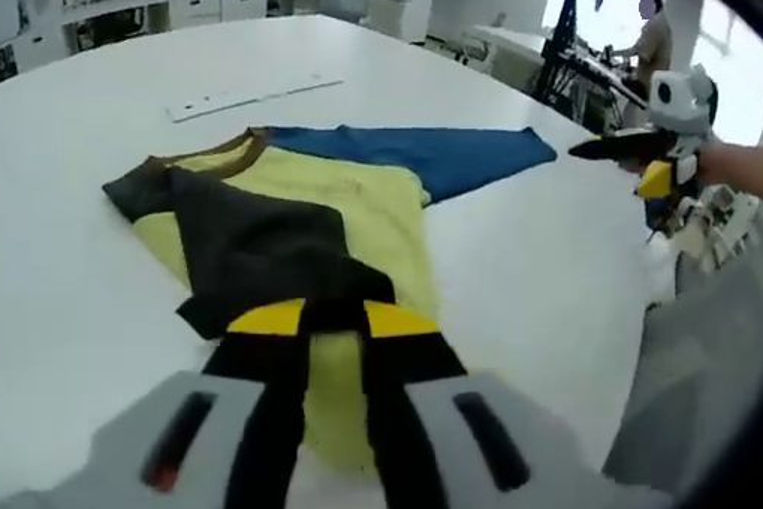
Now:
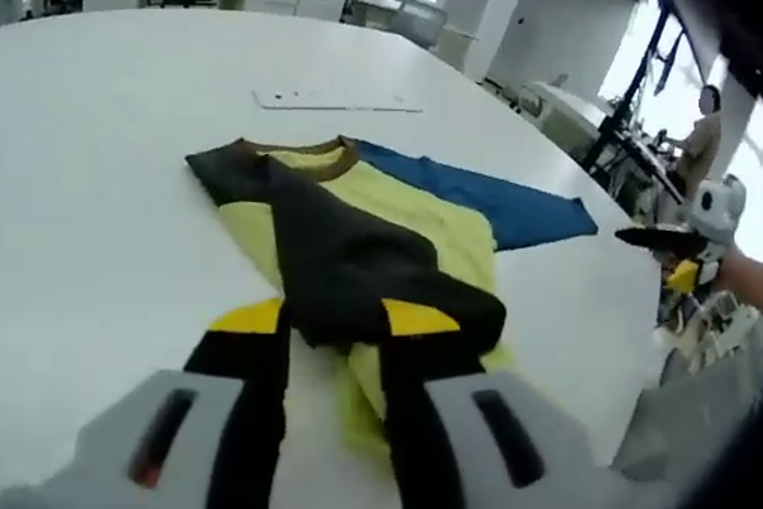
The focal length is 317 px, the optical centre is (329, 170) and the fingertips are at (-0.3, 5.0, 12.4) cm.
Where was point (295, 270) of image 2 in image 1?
[199, 269]
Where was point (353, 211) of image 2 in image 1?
[254, 199]
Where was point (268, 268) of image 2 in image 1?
[180, 272]
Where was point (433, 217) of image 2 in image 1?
[349, 185]
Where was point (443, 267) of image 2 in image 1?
[354, 235]
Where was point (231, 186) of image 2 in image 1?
[139, 203]
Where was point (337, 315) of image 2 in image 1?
[232, 305]
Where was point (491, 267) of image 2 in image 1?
[420, 224]
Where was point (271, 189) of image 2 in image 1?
[174, 196]
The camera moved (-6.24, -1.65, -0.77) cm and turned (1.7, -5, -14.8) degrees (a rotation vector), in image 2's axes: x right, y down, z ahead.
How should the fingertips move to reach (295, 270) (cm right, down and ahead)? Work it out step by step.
In image 1: (199, 269)
Lens distortion: too large to triangulate
Estimated depth ~ 20.3 cm
Right of the camera ~ -2.3 cm
Down from the camera ~ 6.6 cm
Offset = (right, down, depth) - fingertips = (-2.3, 6.6, 20.3) - (-0.3, 5.0, 12.4) = (-2.0, 1.6, 7.9) cm
Between the fingers? no
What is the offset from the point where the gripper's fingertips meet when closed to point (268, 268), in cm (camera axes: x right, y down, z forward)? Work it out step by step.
In image 1: (180, 272)
Lens distortion: too large to triangulate
Estimated depth ~ 21.3 cm
Right of the camera ~ -4.3 cm
Down from the camera ~ 6.9 cm
Offset = (right, down, depth) - fingertips = (-4.3, 6.9, 21.3) - (-0.3, 5.0, 12.4) = (-4.0, 1.9, 8.9) cm
Between the fingers? no
